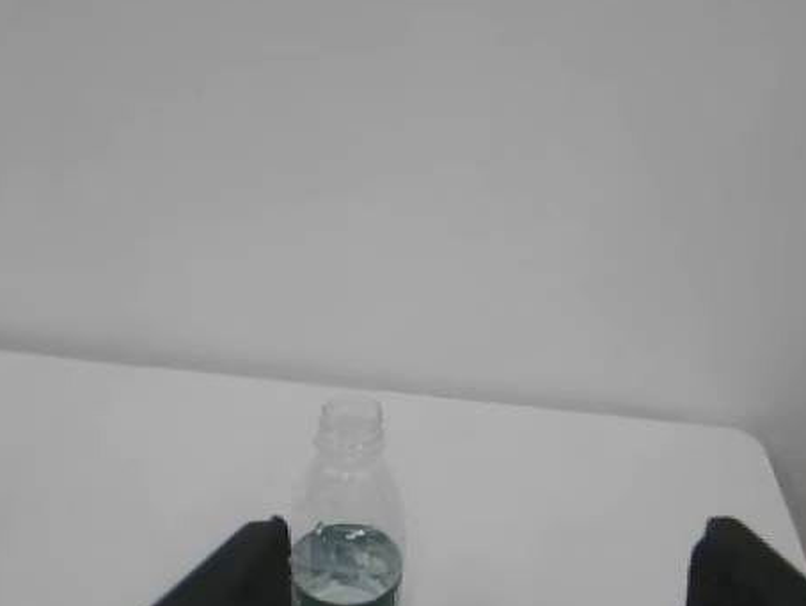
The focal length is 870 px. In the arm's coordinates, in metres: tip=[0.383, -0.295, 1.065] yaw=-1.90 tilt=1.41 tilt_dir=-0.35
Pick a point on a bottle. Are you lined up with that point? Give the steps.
Bottle: at (345, 512)
Going straight down, the gripper lands: below the picture
Gap right in the picture ≈ -0.040 m
Gap up in the picture ≈ 0.224 m
Picture right, in the arm's axes = (cos(yaw), sin(yaw)) = (cos(-1.90), sin(-1.90)) = (-0.323, -0.946)
Picture up, in the arm's axes = (-sin(yaw), cos(yaw)) = (0.946, -0.323)
Move = gap right × picture right + gap up × picture up = -0.040 × (-0.323, -0.946) + 0.224 × (0.946, -0.323) = (0.225, -0.035) m
Target = tip + move = (0.383, -0.295) + (0.225, -0.035) = (0.608, -0.330) m
Distance to move = √(0.225² + (-0.035)²) = 0.228 m
Lined up (within 0.02 m)? 0.228 ≥ 0.02, so no
